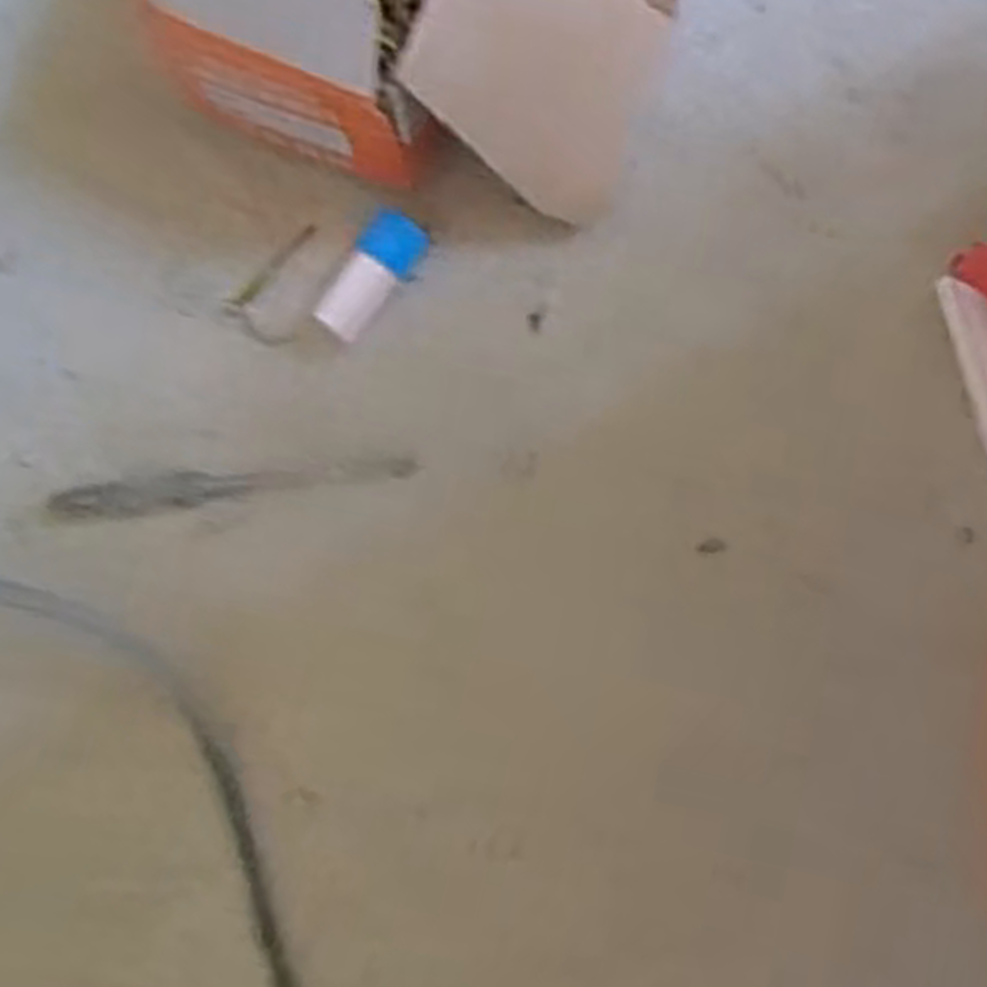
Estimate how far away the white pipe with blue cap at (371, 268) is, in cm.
51.5
